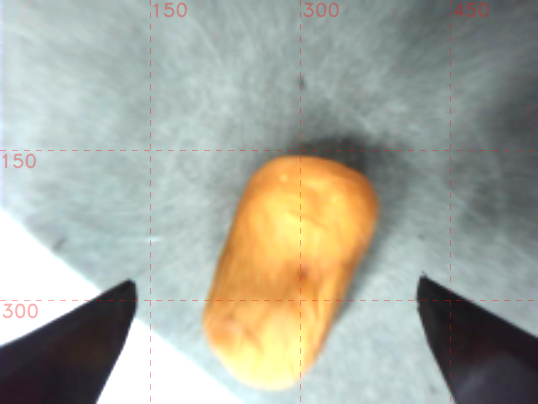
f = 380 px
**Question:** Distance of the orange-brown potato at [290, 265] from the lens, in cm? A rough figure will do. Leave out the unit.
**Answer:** 11

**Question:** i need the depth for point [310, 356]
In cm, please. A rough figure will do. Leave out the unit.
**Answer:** 12

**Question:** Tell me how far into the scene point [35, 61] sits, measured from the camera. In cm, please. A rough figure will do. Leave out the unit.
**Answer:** 16

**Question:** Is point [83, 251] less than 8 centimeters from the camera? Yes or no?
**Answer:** no

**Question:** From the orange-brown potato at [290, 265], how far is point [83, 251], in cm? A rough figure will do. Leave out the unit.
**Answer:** 12

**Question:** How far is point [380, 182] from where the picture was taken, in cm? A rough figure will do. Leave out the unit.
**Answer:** 15

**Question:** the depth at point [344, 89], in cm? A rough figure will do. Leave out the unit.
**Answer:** 14

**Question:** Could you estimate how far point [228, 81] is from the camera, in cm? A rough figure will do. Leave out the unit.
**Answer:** 15

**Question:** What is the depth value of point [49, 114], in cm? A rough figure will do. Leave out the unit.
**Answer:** 17

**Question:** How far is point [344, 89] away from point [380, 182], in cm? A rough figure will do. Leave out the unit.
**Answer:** 4

